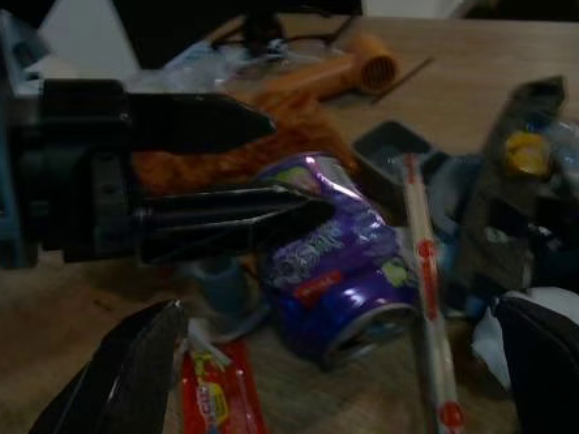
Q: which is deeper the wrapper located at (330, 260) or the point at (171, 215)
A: wrapper located at (330, 260)
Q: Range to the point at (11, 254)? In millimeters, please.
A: 165
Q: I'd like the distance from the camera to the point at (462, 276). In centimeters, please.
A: 23.2
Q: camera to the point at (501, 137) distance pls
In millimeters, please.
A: 313
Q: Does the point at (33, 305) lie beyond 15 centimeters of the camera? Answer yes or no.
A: Yes
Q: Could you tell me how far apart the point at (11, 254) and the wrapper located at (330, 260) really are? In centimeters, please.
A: 13.2
